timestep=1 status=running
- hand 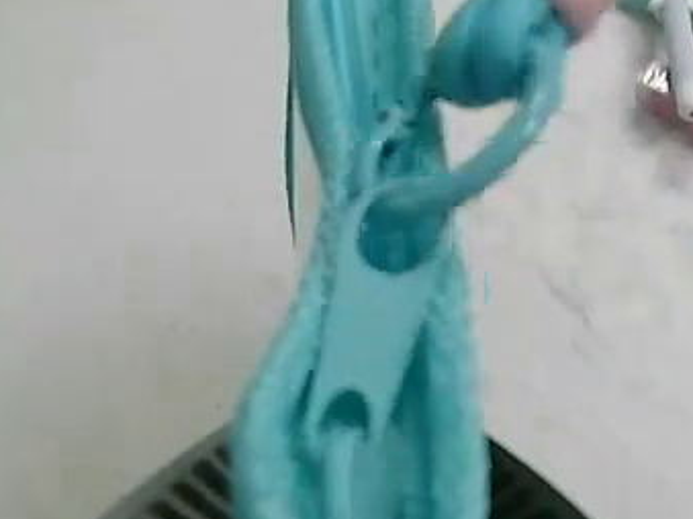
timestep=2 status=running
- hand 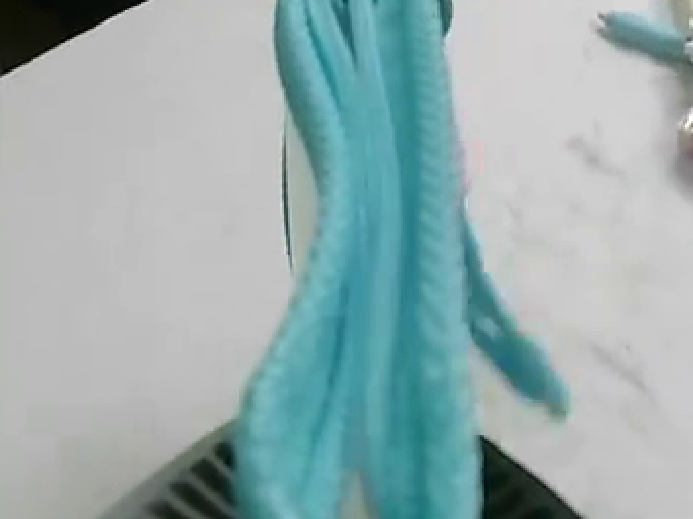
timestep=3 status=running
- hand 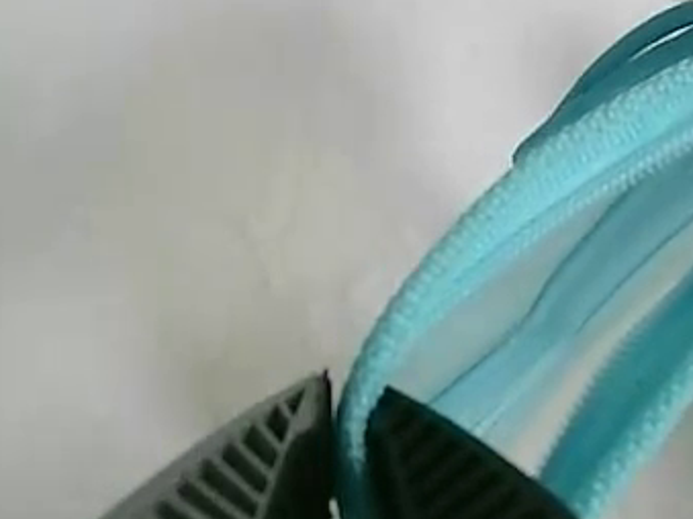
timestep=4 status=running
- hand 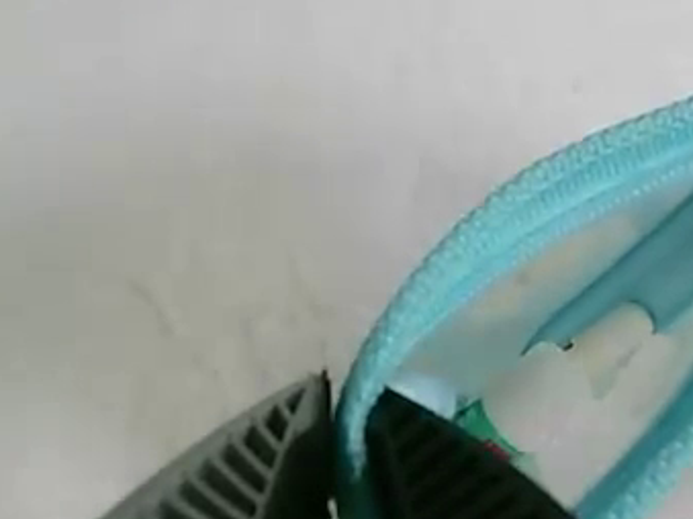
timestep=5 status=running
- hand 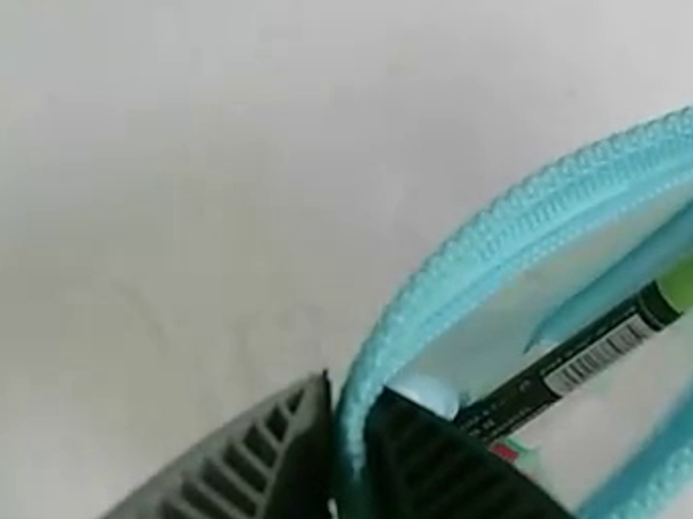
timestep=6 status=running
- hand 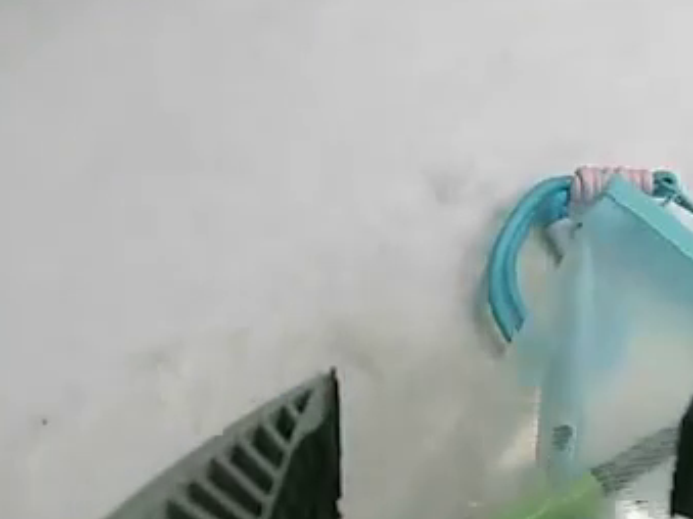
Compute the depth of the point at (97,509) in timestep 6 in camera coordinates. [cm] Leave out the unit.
32.3
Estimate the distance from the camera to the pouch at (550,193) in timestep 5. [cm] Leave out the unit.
13.6
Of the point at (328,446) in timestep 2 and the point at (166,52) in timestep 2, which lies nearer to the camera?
point at (328,446) in timestep 2
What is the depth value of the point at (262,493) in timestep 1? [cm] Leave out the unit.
9.5
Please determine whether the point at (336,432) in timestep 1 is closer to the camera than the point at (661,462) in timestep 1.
yes
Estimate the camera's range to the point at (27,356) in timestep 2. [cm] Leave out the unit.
39.4
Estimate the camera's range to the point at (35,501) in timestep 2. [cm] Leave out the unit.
35.7
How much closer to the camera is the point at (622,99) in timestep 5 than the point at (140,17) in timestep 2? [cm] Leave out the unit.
11.3
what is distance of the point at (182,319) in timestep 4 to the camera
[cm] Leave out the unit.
34.8
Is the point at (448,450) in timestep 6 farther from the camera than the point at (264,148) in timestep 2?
no
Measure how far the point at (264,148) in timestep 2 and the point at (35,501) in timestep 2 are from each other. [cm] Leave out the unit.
17.2
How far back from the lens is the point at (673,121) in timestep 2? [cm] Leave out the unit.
36.4
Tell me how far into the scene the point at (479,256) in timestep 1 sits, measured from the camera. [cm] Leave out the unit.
36.9
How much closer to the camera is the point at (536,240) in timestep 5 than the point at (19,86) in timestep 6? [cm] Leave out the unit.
25.9
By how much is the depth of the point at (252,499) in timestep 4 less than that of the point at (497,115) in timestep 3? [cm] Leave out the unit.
24.2
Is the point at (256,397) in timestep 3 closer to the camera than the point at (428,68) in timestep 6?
yes
